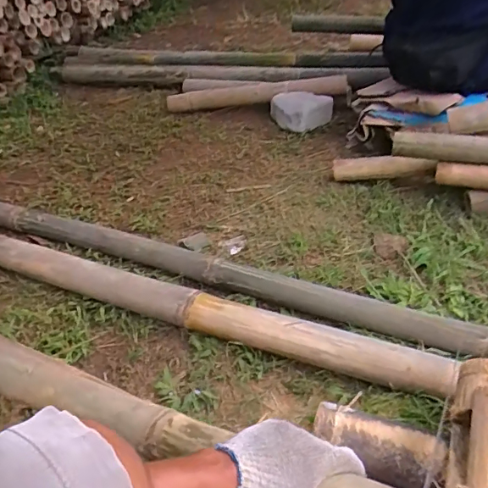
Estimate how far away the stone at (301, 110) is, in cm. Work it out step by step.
Edges: (270, 112), (333, 112)
True size ≈ 21.8 cm
Size in pixels = 333 - 270 = 63 px
Focal length ≈ 480 px
Depth = focal length * true size / size in pixels = 480 * 21.8 / 63 = 166.1 cm
